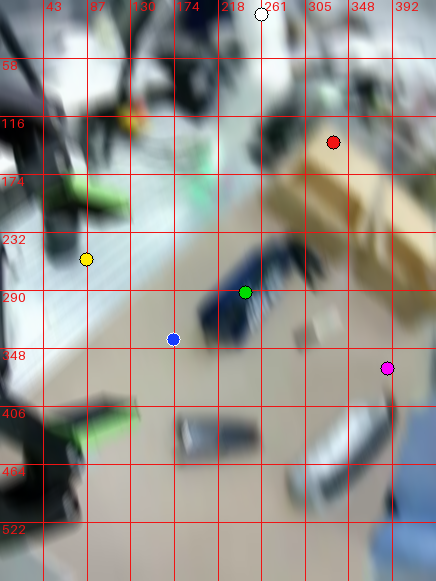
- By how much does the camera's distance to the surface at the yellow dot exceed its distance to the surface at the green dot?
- The surface at the yellow dot is 6.5 inches farther back.
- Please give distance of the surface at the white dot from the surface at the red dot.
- They're about 16.6 inches apart.
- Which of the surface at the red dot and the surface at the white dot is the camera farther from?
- I'd go with the surface at the red dot.
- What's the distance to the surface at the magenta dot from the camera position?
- About 25.0 inches.
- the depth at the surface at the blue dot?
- That's 19.4 inches.
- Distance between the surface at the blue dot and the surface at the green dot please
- It comes to 5.1 inches.
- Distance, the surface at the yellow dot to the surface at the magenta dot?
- About 27.0 inches apart.
